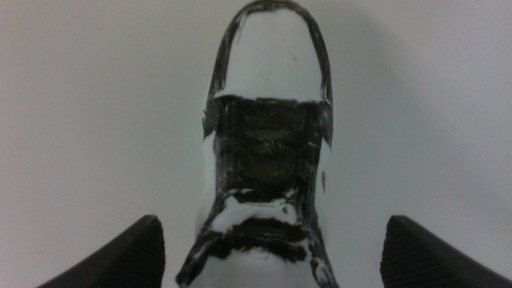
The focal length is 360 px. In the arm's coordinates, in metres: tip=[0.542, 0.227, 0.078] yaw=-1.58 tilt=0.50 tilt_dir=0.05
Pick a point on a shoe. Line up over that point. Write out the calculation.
Shoe: pixel (269, 152)
Where the gripper would land: (276, 239)
Offset right in the picture: about -0.002 m
Offset up in the picture: about 0.027 m
Picture right, in the arm's axes = (cos(yaw), sin(yaw)) = (cos(-1.58), sin(-1.58)) = (-0.009, -1.000)
Picture up, in the arm's axes = (-sin(yaw), cos(yaw)) = (1.000, -0.009)
Move = offset right * picture right + offset up * picture up = -0.002 * (-0.009, -1.000) + 0.027 * (1.000, -0.009) = (0.027, 0.002) m
Target = tip + move = (0.542, 0.227) + (0.027, 0.002) = (0.569, 0.229) m
Distance to move = sqrt(0.027^2 + 0.002^2) = 0.027 m
Lined up to begin with (within 0.02 m)? 0.027 >= 0.02, so no
